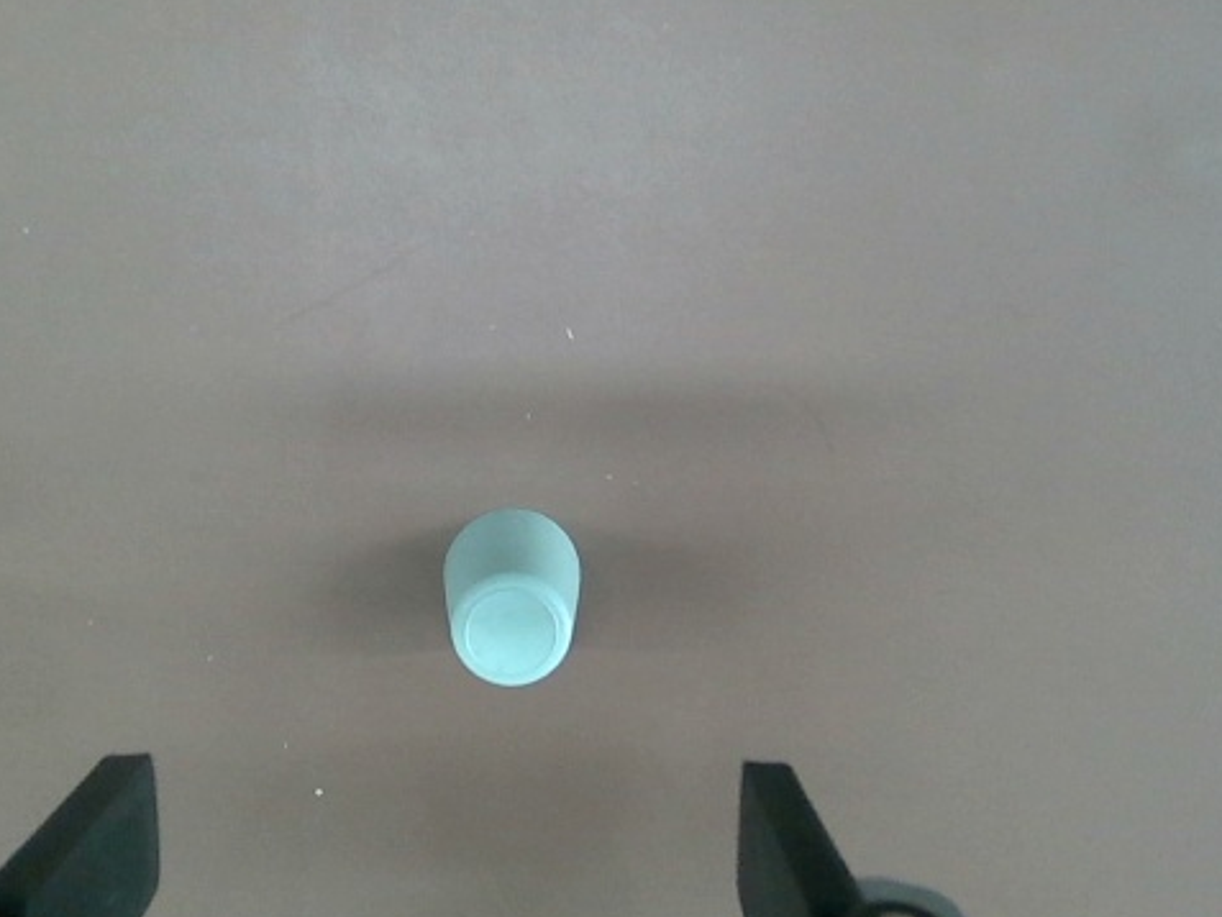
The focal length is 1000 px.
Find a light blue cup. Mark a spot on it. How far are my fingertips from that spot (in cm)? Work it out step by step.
Where the fingertips would meet: at (458, 784), depth ≈ 16.4 cm
Light blue cup: at (513, 562), depth ≈ 47.3 cm
Forward = object depth - fingertip depth = 47.3 - 16.4 = 30.9 cm
Right of the fingertips ≈ 0.6 cm
Down from the fingertips ≈ 0.6 cm
Total distance = sqrt(forward^2 + right^2 + down^2) = sqrt(30.9^2 + 0.6^2 + 0.6^2) = 30.9 cm
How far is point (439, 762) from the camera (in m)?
0.565
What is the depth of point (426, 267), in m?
0.514
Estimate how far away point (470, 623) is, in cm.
46.1
